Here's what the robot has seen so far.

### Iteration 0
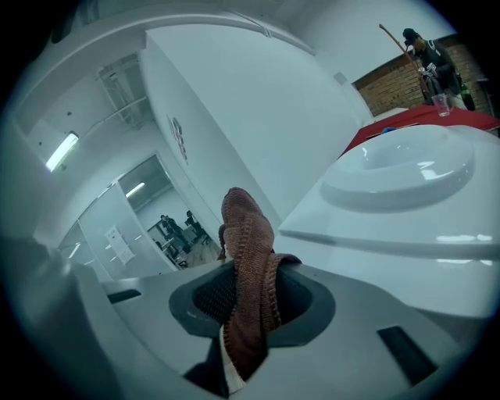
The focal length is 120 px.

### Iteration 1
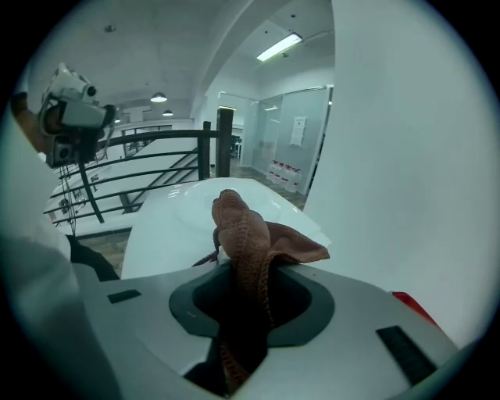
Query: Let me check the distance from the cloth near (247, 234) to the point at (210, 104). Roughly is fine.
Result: 4374 millimeters.
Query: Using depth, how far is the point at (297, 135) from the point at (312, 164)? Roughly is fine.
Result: 823 millimeters.

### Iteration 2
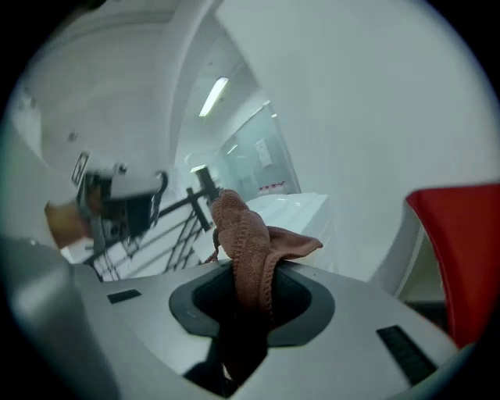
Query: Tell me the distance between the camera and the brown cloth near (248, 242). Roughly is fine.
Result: 92 millimeters.
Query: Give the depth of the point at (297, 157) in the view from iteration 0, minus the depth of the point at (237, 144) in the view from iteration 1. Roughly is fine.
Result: -4067 millimeters.
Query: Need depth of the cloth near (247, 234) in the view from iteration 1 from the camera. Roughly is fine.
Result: 95 millimeters.
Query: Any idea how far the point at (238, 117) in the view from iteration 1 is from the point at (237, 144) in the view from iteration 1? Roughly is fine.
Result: 1033 millimeters.
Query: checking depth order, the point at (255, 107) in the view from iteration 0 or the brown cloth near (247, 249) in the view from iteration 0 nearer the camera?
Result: The brown cloth near (247, 249) in the view from iteration 0.
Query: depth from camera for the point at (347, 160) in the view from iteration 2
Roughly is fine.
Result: 305 millimeters.
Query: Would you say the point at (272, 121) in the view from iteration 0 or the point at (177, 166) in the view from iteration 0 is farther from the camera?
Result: The point at (177, 166) in the view from iteration 0.
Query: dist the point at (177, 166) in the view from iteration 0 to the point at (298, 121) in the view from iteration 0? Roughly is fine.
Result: 2165 millimeters.
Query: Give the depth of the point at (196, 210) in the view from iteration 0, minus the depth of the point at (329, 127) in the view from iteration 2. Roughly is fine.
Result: 1682 millimeters.
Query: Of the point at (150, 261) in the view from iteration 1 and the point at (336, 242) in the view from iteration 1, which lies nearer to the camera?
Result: The point at (150, 261) in the view from iteration 1.
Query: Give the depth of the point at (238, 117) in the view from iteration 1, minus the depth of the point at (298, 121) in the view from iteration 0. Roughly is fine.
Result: 3332 millimeters.
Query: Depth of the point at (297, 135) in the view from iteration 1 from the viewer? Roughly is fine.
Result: 2494 millimeters.
